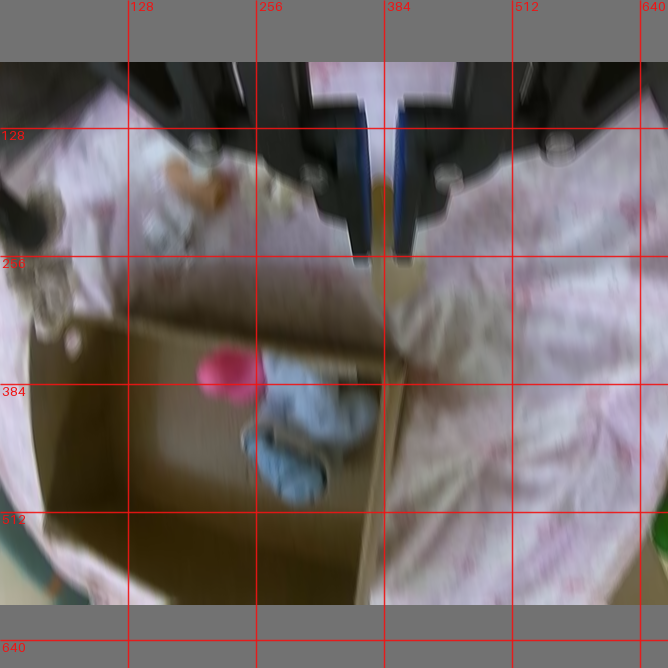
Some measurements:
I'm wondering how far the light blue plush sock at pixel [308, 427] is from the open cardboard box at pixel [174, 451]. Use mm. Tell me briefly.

155 millimetres

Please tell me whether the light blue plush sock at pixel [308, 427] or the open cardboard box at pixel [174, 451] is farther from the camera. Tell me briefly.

It would be the open cardboard box.

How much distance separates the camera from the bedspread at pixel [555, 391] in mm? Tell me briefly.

Approximately 191 millimetres.

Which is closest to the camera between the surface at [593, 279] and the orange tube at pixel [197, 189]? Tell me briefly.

Closer: the surface at [593, 279]

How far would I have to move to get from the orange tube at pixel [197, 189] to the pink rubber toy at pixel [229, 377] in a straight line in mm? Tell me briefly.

roughly 127 millimetres

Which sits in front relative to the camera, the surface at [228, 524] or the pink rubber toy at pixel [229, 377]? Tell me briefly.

The pink rubber toy at pixel [229, 377], by the look of it.

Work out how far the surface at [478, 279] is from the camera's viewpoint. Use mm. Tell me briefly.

The surface at [478, 279] sits about 194 millimetres away.

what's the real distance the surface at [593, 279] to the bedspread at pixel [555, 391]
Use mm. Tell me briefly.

The distance is about 73 millimetres.

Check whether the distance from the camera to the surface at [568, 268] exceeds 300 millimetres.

No.

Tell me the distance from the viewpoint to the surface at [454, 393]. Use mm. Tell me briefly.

214 millimetres.

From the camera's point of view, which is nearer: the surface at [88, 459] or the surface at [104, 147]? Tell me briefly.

That would be the surface at [104, 147].

